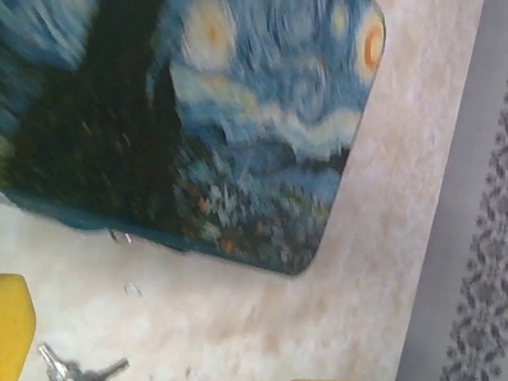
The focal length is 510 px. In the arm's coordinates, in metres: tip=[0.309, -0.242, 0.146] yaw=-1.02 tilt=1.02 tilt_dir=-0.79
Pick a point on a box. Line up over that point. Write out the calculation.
Box: pixel (159, 53)
Spot straight below the gripper: (89, 227)
Error right in the image ≈ 0.025 m
Error up in the image ≈ 0.040 m
Image right, in the arm's axes = (cos(yaw), sin(yaw)) = (cos(-1.02), sin(-1.02)) = (0.523, -0.852)
Image up, in the arm's axes = (-sin(yaw), cos(yaw)) = (0.852, 0.523)
Move = error right * image right + error up * image up = 0.025 * (0.523, -0.852) + 0.040 * (0.852, 0.523) = (0.047, 0.000) m
New position = tip + move = (0.309, -0.242) + (0.047, 0.000) = (0.356, -0.242) m
Distance to move = sqrt(0.047^2 + 0.000^2) = 0.047 m
Already lined up (within 0.02 m)? 0.047 >= 0.02, so no
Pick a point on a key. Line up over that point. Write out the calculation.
Key: pixel (76, 379)
Spot straight below the gripper: (89, 227)
Error right in the image ≈ 0.037 m, after correcting for the viewing angle (in raw pixels, the point is left of the landing spot)
Error up in the image ≈ -0.110 m
Image right, in the arm's axes = (cos(yaw), sin(yaw)) = (cos(-1.02), sin(-1.02)) = (0.523, -0.852)
Image up, in the arm's axes = (-sin(yaw), cos(yaw)) = (0.852, 0.523)
Move = error right * image right + error up * image up = 0.037 * (0.523, -0.852) + (-0.110) * (0.852, 0.523) = (-0.074, -0.089) m
New position = tip + move = (0.309, -0.242) + (-0.074, -0.089) = (0.235, -0.331) m
Distance to move = sqrt((-0.074)^2 + (-0.089)^2) = 0.116 m
Already lined up (within 0.02 m)? 0.116 >= 0.02, so no
